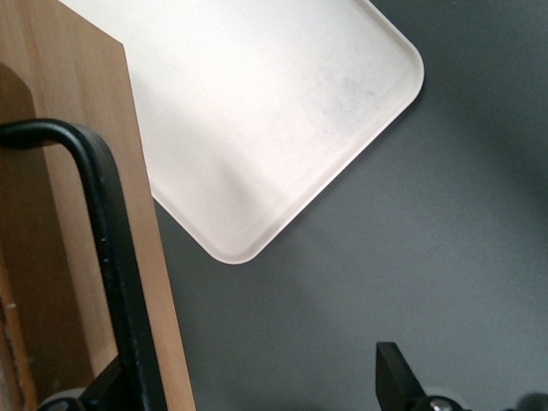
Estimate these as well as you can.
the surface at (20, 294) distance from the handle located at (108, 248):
4.0 centimetres
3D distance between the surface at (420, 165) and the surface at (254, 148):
15.7 centimetres
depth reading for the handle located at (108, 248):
11.7 centimetres
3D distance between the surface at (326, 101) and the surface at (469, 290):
22.5 centimetres
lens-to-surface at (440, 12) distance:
33.6 centimetres
